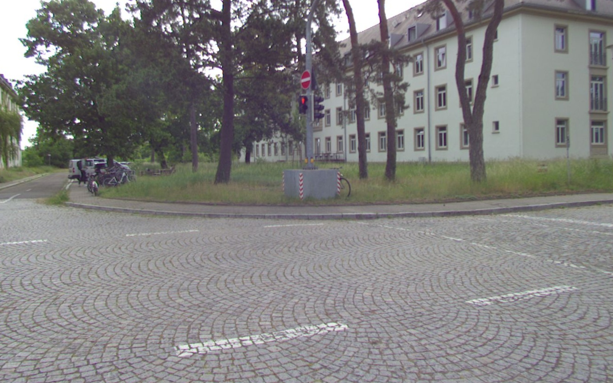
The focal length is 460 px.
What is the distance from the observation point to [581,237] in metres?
9.01

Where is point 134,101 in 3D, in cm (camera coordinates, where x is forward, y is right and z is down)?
(1610, -619, -315)

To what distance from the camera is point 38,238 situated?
29.7 feet

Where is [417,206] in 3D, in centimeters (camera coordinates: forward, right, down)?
(1447, 330, 44)

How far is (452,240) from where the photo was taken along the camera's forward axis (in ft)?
28.2

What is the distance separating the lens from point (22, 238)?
919 centimetres

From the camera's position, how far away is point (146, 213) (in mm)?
13767

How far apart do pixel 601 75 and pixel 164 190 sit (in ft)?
120

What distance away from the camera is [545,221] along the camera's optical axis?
458 inches

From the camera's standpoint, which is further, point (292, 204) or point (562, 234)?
point (292, 204)

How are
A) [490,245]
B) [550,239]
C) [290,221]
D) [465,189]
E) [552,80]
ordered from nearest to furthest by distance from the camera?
[490,245] → [550,239] → [290,221] → [465,189] → [552,80]

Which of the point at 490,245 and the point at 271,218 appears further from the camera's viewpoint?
the point at 271,218

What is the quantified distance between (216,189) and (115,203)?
4.24 m

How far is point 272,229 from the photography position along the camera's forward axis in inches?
402

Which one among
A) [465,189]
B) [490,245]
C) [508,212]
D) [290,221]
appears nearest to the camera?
[490,245]

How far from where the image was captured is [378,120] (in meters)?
50.7

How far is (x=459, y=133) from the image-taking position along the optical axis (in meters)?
40.6

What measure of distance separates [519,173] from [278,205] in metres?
9.81

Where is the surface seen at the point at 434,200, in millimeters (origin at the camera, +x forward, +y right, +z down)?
(15173, 4009, 252)

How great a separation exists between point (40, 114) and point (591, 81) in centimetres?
4122

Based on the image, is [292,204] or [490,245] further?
[292,204]

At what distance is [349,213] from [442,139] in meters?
31.8

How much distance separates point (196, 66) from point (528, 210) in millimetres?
13834
